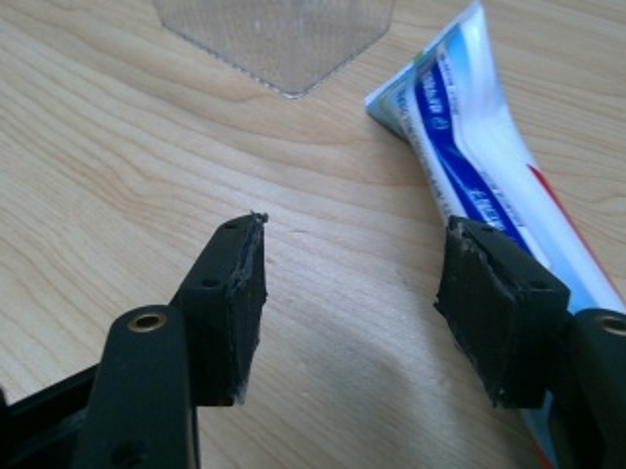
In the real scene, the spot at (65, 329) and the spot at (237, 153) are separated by 3.5 inches, point to point.
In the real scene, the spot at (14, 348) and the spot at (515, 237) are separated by 5.9 inches, point to point.
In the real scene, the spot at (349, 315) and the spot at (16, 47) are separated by 8.7 inches, point to point.
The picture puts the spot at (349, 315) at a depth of 5.5 inches.
